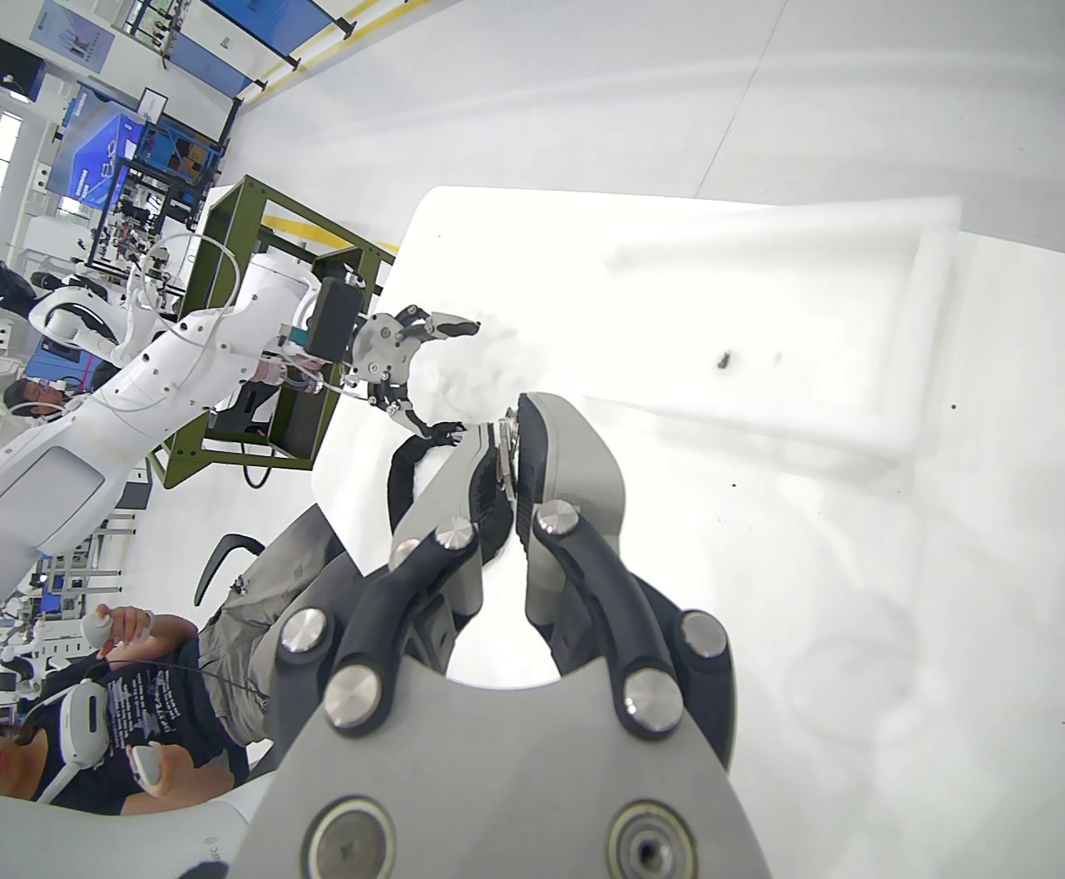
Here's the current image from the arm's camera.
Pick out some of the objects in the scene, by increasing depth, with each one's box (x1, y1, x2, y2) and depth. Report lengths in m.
1. white foam tray: [581, 198, 960, 459], 0.273 m
2. black strap: [387, 422, 463, 533], 0.550 m
3. green metal frame: [149, 176, 394, 489], 1.262 m
4. blue box: [68, 113, 143, 210], 4.322 m

